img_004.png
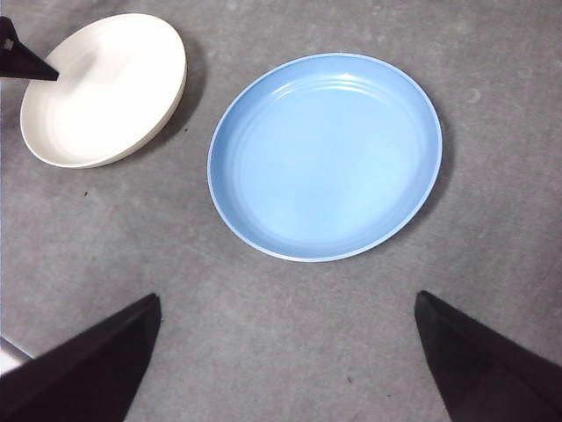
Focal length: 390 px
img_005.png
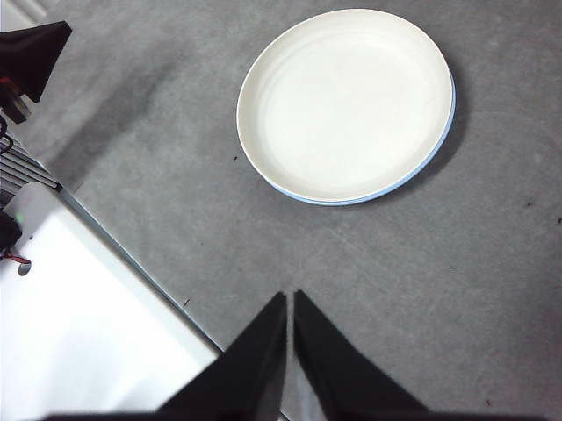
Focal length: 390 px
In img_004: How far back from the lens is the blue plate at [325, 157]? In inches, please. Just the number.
14.0
